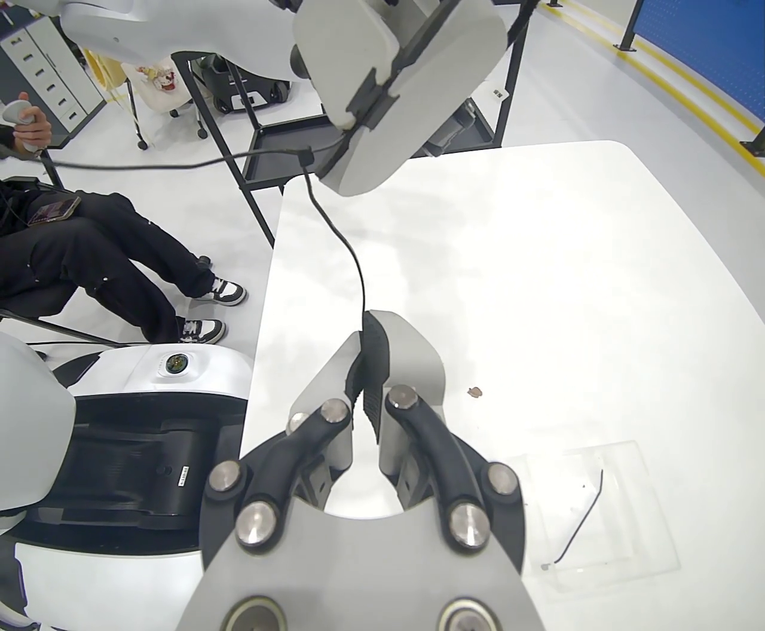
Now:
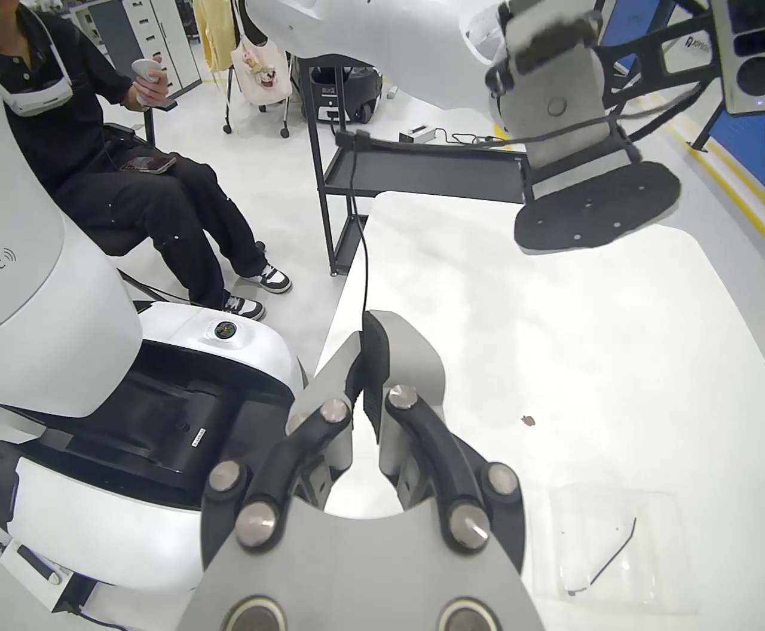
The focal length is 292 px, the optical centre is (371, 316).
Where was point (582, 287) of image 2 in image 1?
[516, 229]
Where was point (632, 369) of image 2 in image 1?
[579, 306]
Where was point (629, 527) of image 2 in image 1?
[597, 481]
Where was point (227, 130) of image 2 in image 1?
[143, 146]
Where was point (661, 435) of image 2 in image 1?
[620, 369]
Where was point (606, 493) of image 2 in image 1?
[568, 448]
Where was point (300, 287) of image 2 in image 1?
[255, 293]
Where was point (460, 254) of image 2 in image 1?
[383, 226]
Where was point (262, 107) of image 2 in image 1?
[173, 112]
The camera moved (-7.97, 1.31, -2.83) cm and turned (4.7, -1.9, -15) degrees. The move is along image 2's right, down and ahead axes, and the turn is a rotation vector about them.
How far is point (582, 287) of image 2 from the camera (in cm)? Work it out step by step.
Same point in image 1: (516, 229)
Lens distortion: too large to triangulate
Depth ≈ 40.5 cm
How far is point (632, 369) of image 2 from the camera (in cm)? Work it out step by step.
Same point in image 1: (579, 306)
Lens distortion: too large to triangulate
Depth ≈ 33.2 cm
